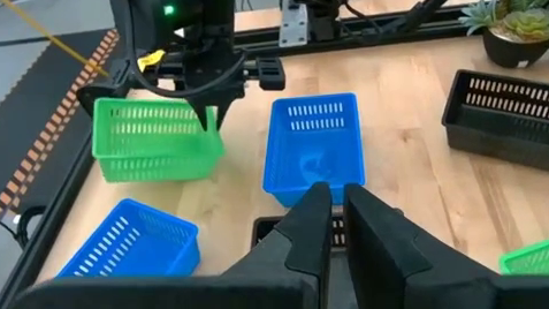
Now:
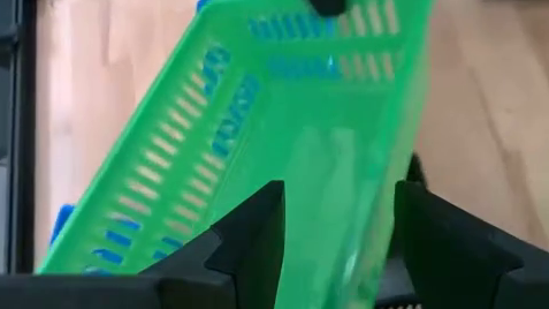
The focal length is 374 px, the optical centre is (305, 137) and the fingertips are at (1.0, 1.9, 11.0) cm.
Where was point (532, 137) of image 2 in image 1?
[473, 232]
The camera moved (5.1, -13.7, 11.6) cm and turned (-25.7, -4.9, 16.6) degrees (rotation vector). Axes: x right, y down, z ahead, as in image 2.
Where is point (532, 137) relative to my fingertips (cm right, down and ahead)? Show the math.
Same point in image 1: (473, 232)
Lens distortion: small
With the camera's turn undone = (473, 232) rotated by (25.7, 4.9, -16.6) degrees = (513, 3)
Disparity in y = 3 − 137 = -134 px
Pixels from centre = 3 − 137 = -134 px
Depth = (focal length × move down − pixels from centre × move ahead) / disparity = (374 × (-13.7) − (-134) × 11.6) / (-134) = (-5123.8 − (-1554.4)) / (-134) = -3569.4 / (-134) = 26.6 cm
Right of the camera ≈ 16.3 cm
Down from the camera ≈ 0.0 cm
Offset = (right, down, depth) − fingertips = (16.3, 0.0, 26.6) − (1.0, 1.9, 11.0) = (15.3, -1.9, 15.6) cm
Between the fingers? no
